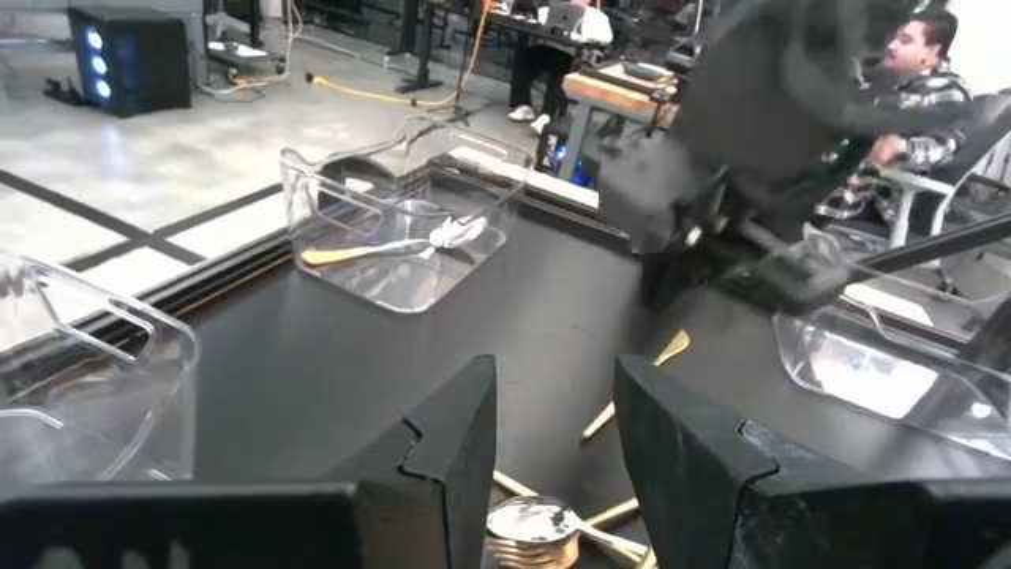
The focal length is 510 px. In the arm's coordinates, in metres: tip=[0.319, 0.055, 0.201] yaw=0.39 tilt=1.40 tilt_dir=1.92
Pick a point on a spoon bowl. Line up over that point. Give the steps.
Spoon bowl: at (529, 530)
Where the gripper would land: below the picture
Gap right in the picture ≈ 0.046 m
Gap up in the picture ≈ 0.102 m
Picture right, in the arm's axes = (cos(yaw), sin(yaw)) = (cos(0.39), sin(0.39)) = (0.925, 0.380)
Picture up, in the arm's axes = (-sin(yaw), cos(yaw)) = (-0.380, 0.925)
Move = gap right × picture right + gap up × picture up = 0.046 × (0.925, 0.380) + 0.102 × (-0.380, 0.925) = (0.004, 0.112) m
New position = tip + move = (0.319, 0.055) + (0.004, 0.112) = (0.323, 0.167) m
Length of the move = √(0.004² + 0.112²) = 0.112 m
Already lined up (within 0.02 m)? 0.112 ≥ 0.02, so no
